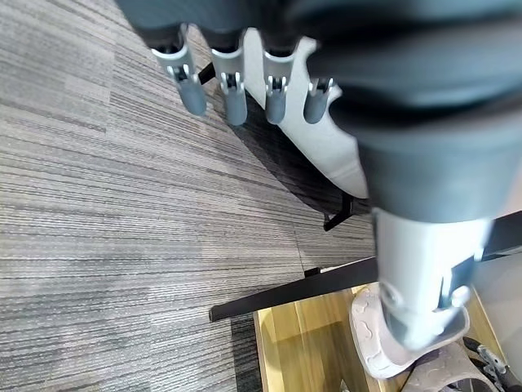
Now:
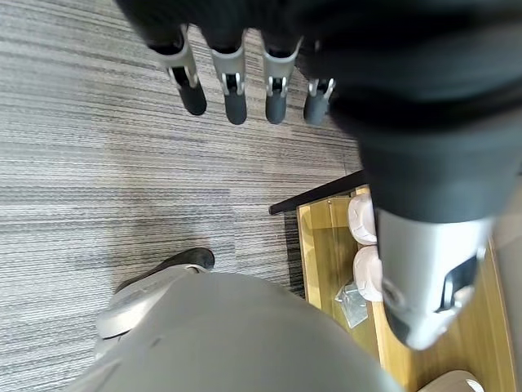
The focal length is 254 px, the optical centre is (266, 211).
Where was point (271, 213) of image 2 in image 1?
[212, 319]
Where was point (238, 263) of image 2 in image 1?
out of view
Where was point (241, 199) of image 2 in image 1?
[167, 302]
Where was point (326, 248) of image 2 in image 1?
[297, 371]
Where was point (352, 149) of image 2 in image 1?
[302, 225]
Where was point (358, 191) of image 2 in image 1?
[356, 293]
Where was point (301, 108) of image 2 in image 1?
[247, 180]
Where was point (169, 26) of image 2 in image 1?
on the gripper
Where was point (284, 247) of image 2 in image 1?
[231, 372]
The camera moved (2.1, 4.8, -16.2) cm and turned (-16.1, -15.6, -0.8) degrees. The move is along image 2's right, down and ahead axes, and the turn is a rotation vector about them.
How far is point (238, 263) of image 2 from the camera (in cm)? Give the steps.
In image 1: out of view, so can't triangulate
Depth ~ 59.6 cm
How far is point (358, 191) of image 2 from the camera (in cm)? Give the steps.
In image 1: (356, 293)
Lens distortion: small
Without the rotation = (356, 293) rotated by (16.1, 15.6, 0.8) degrees = (436, 227)
Disparity in x = 436 - 358 = 78 px
Pixels from centre = 436 - 266 = 170 px
Depth = (focal length * move right - pixels from centre * move ahead) / disparity = (254 * 2.1 - 170 * (-16.2)) / 78 = (533.4 - (-2754)) / 78 = 3287.4 / 78 = 42.1 cm
